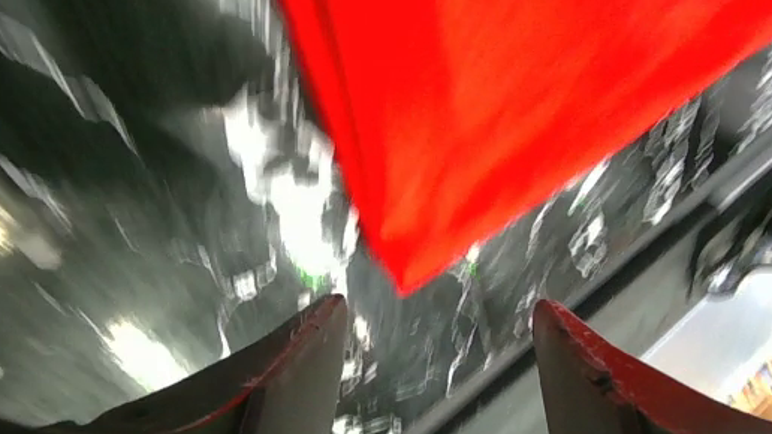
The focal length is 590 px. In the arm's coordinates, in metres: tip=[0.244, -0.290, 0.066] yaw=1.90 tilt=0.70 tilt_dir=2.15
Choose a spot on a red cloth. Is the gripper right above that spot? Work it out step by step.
Red cloth: pixel (495, 24)
Going straight down, the gripper lands at: (323, 199)
Offset right in the picture ≈ 0.057 m
Offset up in the picture ≈ 0.046 m
Picture right, in the arm's axes = (cos(yaw), sin(yaw)) = (cos(1.90), sin(1.90)) = (-0.323, 0.946)
Picture up, in the arm's axes = (-sin(yaw), cos(yaw)) = (-0.946, -0.323)
Move = offset right × picture right + offset up × picture up = 0.057 × (-0.323, 0.946) + 0.046 × (-0.946, -0.323) = (-0.062, 0.039) m
New position = tip + move = (0.244, -0.290) + (-0.062, 0.039) = (0.182, -0.251) m
Distance to move = √((-0.062)² + 0.039²) = 0.073 m
Lined up (within 0.02 m)? 0.073 ≥ 0.02, so no
